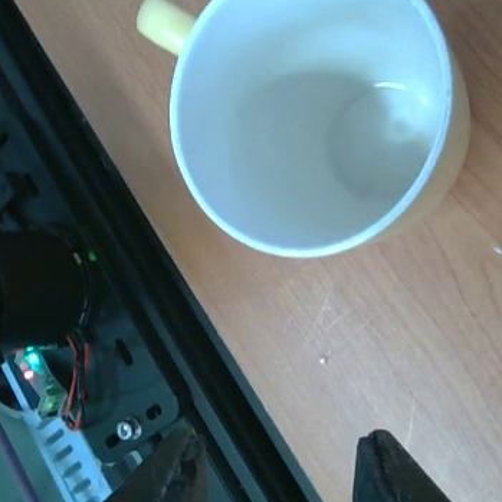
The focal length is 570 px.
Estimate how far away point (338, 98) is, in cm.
23.4
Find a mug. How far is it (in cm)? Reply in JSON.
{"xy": [321, 107], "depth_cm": 22.8}
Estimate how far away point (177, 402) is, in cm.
28.5
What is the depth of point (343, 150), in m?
0.243
